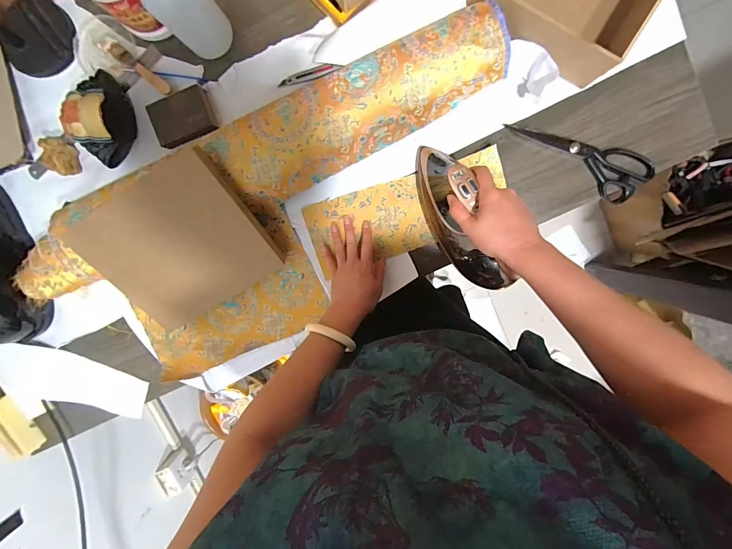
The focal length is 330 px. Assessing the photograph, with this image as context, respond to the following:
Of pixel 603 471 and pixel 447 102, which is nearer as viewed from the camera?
pixel 603 471

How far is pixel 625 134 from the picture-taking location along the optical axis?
554mm

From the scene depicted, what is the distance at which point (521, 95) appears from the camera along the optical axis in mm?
539

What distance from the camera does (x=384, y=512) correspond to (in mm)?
163

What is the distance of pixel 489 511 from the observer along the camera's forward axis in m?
0.17

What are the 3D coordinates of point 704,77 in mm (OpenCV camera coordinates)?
(1374, -798, 1352)

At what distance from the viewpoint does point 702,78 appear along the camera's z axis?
1.36 meters

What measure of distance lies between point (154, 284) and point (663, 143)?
87.1 cm

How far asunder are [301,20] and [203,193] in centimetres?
33.5

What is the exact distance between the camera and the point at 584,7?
1.676 feet

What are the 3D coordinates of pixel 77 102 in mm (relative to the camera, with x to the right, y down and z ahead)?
(-444, -266, 514)

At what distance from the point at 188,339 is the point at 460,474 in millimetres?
595

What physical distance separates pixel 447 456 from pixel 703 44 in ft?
6.42

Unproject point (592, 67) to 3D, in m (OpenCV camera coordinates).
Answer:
(0.349, -0.318, 0.513)

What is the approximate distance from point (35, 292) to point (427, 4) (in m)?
0.78

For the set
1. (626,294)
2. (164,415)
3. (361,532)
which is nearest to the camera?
(361,532)

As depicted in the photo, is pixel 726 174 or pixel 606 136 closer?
pixel 606 136

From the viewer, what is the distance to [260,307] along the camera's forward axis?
627mm

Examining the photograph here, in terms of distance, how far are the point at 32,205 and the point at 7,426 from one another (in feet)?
1.33

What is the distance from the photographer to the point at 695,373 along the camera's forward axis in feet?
0.90

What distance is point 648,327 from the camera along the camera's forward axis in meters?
0.30

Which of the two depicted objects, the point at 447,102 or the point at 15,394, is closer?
the point at 447,102

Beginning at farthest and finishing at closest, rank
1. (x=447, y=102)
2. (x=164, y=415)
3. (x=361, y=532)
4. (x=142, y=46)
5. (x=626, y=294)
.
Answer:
(x=626, y=294) → (x=164, y=415) → (x=142, y=46) → (x=447, y=102) → (x=361, y=532)
